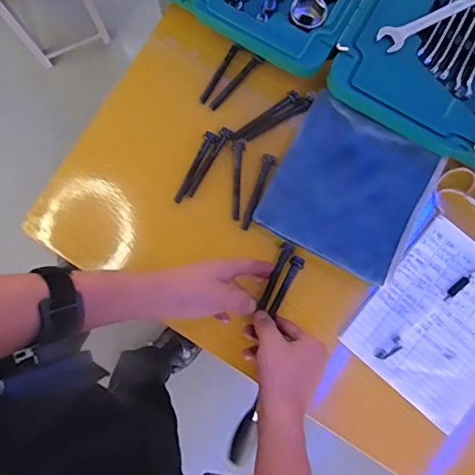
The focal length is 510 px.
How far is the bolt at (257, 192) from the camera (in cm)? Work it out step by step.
Edges: (271, 154), (246, 230)
Physical size ~ 9.5 cm
Size in pixels = sqrt((271 - 246)**2 + (230 - 154)**2) = 80 px
Depth = focal length * physical size / size in pixels = 510 * 9.5 / 80 = 60.6 cm
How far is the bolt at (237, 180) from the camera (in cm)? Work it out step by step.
Edges: (239, 139), (238, 220)
Physical size ~ 9.8 cm
Size in pixels = sqrt((239 - 238)**2 + (220 - 139)**2) = 81 px
Depth = focal length * physical size / size in pixels = 510 * 9.8 / 81 = 61.7 cm
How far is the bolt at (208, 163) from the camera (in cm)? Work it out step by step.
Edges: (232, 131), (187, 196)
Physical size ~ 9.6 cm
Size in pixels = sqrt((232 - 187)**2 + (196 - 131)**2) = 79 px
Depth = focal length * physical size / size in pixels = 510 * 9.6 / 79 = 62.0 cm
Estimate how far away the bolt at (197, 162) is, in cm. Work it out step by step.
Edges: (213, 132), (179, 204)
Physical size ~ 9.6 cm
Size in pixels = sqrt((213 - 179)**2 + (204 - 132)**2) = 80 px
Depth = focal length * physical size / size in pixels = 510 * 9.6 / 80 = 61.2 cm
